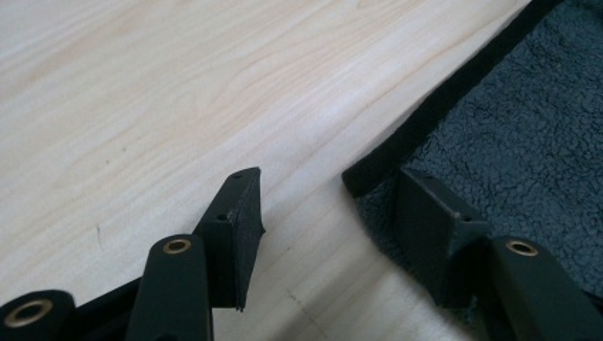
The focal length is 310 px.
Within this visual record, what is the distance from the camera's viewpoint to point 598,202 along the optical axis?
95 mm

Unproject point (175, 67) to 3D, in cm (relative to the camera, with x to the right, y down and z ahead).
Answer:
(-6.1, -5.0, 14.8)

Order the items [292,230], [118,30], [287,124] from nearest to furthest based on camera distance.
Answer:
[292,230] → [287,124] → [118,30]

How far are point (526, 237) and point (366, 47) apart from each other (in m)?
0.109

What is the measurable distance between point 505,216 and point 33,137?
18.3cm

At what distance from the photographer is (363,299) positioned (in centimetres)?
10.2

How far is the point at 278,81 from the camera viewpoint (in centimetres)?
14.4

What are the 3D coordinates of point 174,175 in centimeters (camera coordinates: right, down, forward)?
(-5.0, 0.2, 12.2)

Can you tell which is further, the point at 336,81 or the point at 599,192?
the point at 336,81

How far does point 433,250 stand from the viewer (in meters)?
0.076

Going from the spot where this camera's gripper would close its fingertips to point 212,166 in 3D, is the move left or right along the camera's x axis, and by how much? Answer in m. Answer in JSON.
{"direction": "left", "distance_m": 0.045}

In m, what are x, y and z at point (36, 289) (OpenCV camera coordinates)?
(-0.089, 0.040, 0.103)

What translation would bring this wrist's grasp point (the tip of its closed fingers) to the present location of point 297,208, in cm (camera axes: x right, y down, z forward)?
(-1.1, 0.7, 0.3)

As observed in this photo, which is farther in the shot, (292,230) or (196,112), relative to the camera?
(196,112)

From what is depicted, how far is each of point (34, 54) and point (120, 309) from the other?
157 millimetres

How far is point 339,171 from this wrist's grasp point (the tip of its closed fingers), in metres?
0.013

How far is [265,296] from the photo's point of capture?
0.103 m

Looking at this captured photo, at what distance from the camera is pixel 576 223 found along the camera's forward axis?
0.303 feet

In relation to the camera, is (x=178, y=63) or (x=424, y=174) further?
(x=178, y=63)

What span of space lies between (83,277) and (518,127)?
6.44 inches

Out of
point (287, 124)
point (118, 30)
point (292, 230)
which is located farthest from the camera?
point (118, 30)

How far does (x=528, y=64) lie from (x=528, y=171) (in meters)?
0.064

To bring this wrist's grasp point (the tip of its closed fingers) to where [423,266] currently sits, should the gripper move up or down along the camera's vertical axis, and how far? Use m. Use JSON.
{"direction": "down", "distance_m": 0.018}

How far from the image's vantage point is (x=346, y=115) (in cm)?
13.5

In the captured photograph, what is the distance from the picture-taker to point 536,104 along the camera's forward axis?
0.392 feet

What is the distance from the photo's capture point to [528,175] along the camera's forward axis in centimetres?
10.0

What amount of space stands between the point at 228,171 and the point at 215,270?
0.188ft
